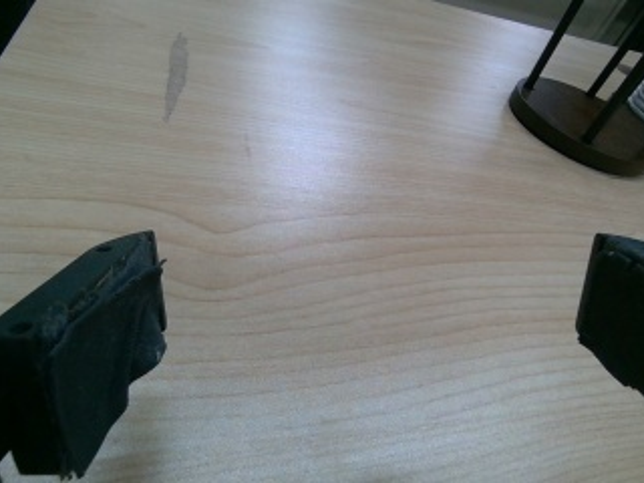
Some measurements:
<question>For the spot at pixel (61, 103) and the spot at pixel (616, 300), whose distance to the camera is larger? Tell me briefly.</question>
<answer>The spot at pixel (61, 103), I'd say.</answer>
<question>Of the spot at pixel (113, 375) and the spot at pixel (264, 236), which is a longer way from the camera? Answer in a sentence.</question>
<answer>The spot at pixel (264, 236) is deeper.</answer>
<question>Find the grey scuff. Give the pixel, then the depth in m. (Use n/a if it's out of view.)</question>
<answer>(174, 69), 0.23 m</answer>
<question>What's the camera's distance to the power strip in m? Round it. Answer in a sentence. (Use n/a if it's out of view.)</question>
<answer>n/a</answer>
